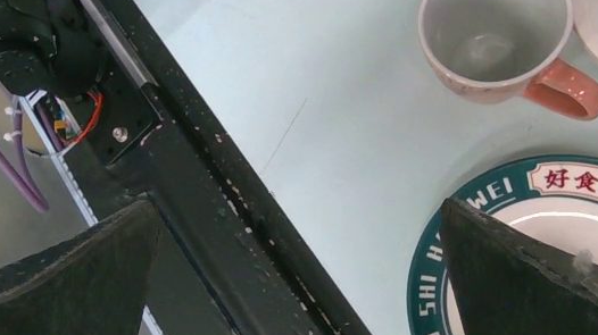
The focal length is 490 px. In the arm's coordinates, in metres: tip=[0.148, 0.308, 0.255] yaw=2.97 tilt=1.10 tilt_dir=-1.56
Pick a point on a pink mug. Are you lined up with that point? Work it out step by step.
Pink mug: pixel (495, 25)
Going straight down, the gripper lands at: (406, 230)
Error right in the picture ≈ 0.071 m
Error up in the picture ≈ 0.140 m
Picture right, in the arm's axes = (cos(yaw), sin(yaw)) = (cos(2.97), sin(2.97)) = (-0.985, 0.171)
Picture up, in the arm's axes = (-sin(yaw), cos(yaw)) = (-0.171, -0.985)
Move = error right · picture right + error up · picture up = 0.071 · (-0.985, 0.171) + 0.140 · (-0.171, -0.985) = (-0.094, -0.126) m
Goal = tip + move = (0.148, 0.308) + (-0.094, -0.126) = (0.054, 0.182) m
Length of the move = √((-0.094)² + (-0.126)²) = 0.157 m
Lined up (within 0.02 m)? 0.157 ≥ 0.02, so no
